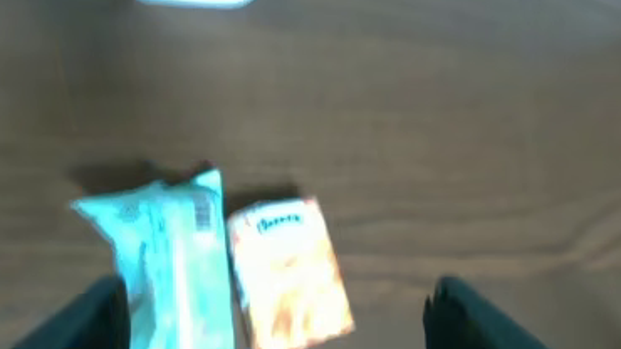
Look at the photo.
Is the yellow snack bag at x=291, y=287 within 2 inches of the gripper's line of approach?
No.
Is the pale green packet at x=160, y=220 within 2 inches of the gripper's line of approach?
No.
Forward distance along the gripper's axis, fingertips to the yellow snack bag at x=291, y=287? Roughly is fine.
6 inches.
how far forward must the claw go to be level with the pale green packet at x=160, y=220
Roughly is fine.
6 inches.
